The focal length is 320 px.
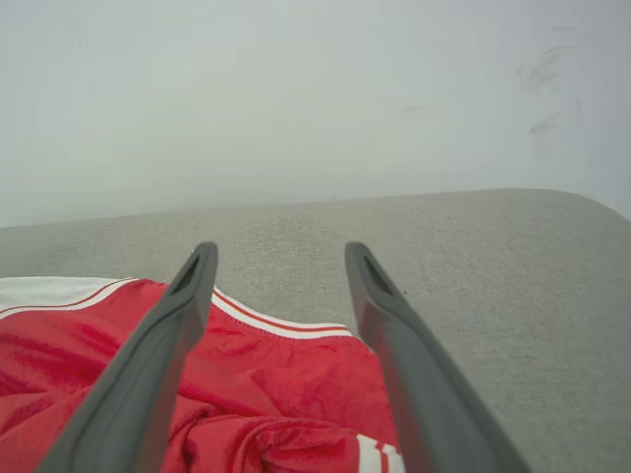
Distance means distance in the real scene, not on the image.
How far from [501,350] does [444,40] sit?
1.520 feet

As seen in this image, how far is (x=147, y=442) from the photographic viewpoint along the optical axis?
0.057 meters

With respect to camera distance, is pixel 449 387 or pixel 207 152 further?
pixel 207 152

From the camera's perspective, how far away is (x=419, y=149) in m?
0.600

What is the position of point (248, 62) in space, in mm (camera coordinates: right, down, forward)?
(-111, -288, 512)

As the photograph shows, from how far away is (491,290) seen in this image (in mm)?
297

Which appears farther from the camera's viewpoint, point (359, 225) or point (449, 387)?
point (359, 225)

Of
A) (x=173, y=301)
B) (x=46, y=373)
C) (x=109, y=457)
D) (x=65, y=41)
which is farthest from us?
(x=65, y=41)

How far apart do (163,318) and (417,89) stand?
572mm

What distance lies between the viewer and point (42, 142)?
0.579 metres

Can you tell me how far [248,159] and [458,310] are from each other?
1.508 feet

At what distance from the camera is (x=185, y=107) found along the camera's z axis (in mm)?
549

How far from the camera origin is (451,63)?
1.709 ft

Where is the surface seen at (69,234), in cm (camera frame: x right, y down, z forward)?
(-37.3, -0.4, 44.1)

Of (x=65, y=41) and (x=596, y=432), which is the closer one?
(x=596, y=432)

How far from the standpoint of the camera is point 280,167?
0.617 metres

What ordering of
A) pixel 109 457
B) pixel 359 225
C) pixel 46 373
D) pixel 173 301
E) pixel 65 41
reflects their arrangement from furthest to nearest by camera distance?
1. pixel 65 41
2. pixel 359 225
3. pixel 46 373
4. pixel 173 301
5. pixel 109 457

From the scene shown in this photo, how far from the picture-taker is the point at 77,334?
0.223 m

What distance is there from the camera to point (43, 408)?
17.2cm

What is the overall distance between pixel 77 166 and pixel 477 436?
2.569 feet

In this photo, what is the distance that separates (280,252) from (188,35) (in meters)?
0.402

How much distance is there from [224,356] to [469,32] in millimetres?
562

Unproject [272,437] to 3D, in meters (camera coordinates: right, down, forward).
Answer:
(-0.023, 0.107, 0.168)
